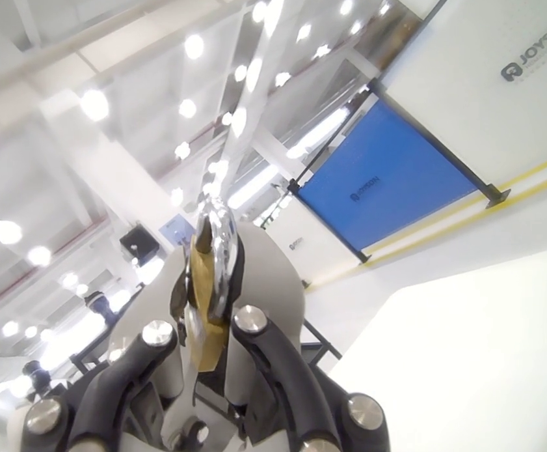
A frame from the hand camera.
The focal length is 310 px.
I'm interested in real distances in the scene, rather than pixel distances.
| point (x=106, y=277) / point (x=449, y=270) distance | 20.0 feet |
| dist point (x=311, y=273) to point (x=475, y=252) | 8.8 feet |
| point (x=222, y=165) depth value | 20.7 feet |
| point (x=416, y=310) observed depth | 2.0 feet |
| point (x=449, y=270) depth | 6.9 feet |
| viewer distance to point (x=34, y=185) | 11.6 feet |
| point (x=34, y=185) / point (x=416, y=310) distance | 14.7 feet |
